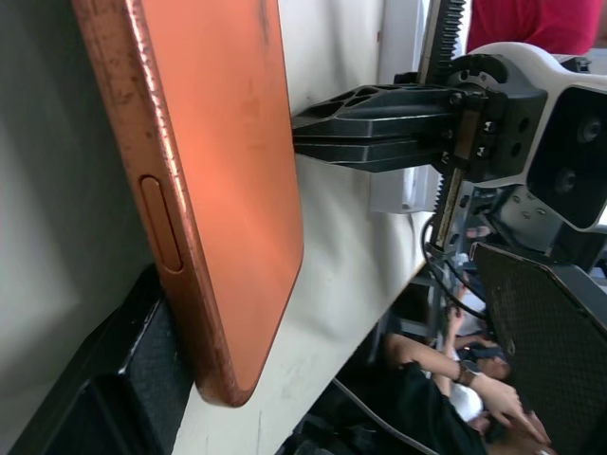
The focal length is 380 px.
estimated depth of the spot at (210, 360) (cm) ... 7
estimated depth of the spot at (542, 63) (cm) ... 14
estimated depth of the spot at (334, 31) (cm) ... 15
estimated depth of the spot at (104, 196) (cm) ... 7
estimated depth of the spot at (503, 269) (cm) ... 8
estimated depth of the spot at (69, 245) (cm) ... 7
